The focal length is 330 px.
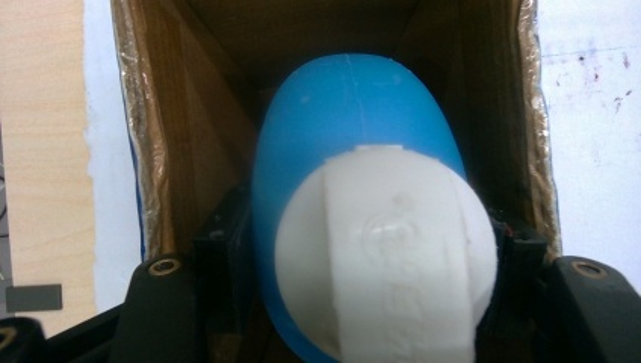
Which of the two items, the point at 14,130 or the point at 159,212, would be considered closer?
the point at 159,212

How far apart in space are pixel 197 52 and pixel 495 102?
101 millimetres

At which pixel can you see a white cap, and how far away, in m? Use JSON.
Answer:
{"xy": [390, 250], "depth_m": 0.052}

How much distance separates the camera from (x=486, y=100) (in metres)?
0.09

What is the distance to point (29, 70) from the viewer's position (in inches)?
10.41

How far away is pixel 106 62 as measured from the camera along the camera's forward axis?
255 millimetres

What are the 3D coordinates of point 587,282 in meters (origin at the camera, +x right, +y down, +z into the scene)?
(0.051, 0.019, 0.063)

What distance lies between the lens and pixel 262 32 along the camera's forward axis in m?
0.14

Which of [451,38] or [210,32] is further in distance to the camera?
[210,32]

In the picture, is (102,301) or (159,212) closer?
(159,212)

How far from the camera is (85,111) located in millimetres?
260

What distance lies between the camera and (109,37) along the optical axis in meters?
0.26

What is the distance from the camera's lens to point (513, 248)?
0.07m

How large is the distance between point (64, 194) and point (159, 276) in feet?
0.86

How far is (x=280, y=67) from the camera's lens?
193 millimetres

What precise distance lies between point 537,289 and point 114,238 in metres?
0.28

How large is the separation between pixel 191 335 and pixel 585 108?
0.966ft

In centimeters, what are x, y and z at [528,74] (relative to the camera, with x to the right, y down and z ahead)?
(4.9, -2.5, 7.6)
